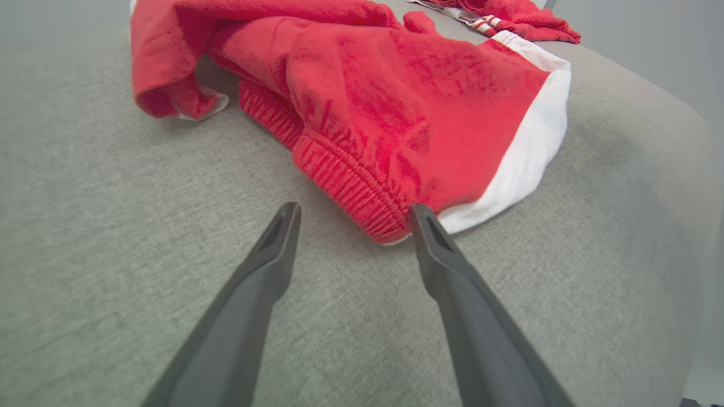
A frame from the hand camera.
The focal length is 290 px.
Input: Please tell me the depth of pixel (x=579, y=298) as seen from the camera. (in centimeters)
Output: Somewhere near 13.7 cm.
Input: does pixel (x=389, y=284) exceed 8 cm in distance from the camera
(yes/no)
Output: yes
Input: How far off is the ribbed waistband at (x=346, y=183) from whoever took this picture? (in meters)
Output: Approximately 0.112 m.
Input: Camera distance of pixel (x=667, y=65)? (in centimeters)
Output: Somewhere near 72.2 cm.
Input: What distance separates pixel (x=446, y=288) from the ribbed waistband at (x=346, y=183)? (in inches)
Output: roughly 2.1 in
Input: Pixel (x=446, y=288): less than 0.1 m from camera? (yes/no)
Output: yes
